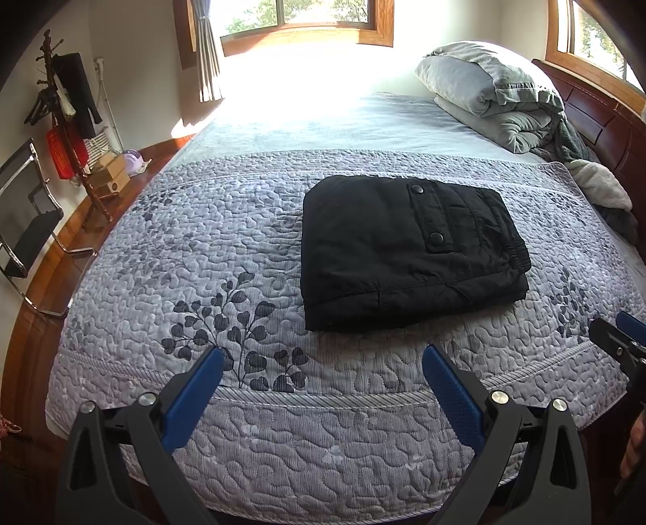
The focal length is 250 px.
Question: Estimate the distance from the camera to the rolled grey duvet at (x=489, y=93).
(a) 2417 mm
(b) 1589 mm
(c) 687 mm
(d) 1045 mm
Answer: c

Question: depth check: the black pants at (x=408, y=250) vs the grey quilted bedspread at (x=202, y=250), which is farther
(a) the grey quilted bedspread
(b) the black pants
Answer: a

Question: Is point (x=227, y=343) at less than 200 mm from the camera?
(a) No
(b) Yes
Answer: a

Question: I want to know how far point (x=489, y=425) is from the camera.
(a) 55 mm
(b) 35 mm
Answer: a

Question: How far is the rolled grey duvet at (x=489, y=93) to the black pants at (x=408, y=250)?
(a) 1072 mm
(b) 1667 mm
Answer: a

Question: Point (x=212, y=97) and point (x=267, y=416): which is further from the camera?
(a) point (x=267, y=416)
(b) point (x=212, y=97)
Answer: b

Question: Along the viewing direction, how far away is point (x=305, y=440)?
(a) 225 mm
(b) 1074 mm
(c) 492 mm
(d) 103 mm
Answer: a

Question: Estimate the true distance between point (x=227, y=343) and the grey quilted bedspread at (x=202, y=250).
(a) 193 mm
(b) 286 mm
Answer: a

